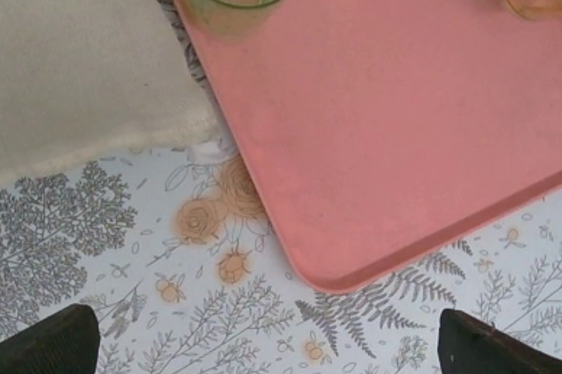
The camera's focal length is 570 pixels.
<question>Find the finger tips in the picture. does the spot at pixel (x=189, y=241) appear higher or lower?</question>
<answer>Higher.</answer>
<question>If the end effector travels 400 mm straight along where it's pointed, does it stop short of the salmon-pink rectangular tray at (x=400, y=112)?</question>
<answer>No.</answer>
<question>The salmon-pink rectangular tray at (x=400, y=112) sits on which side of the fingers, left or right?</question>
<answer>Right.</answer>
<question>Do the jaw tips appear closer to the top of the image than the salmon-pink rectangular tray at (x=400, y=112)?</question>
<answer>No.</answer>
